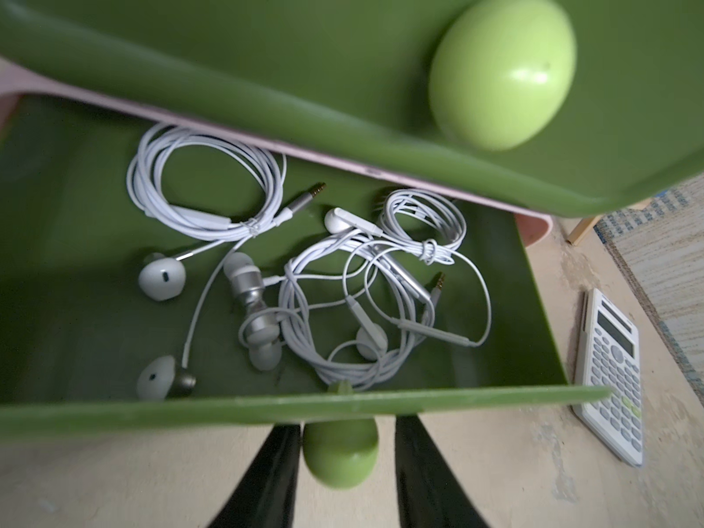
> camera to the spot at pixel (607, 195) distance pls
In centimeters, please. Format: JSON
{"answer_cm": 9.8}
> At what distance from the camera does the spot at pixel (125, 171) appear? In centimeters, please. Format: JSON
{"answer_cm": 14.5}
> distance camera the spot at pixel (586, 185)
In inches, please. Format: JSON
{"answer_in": 3.6}
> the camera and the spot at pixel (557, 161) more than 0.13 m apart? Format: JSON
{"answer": false}
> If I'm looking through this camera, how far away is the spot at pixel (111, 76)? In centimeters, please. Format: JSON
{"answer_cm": 5.6}
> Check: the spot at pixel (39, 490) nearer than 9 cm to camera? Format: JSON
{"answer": false}
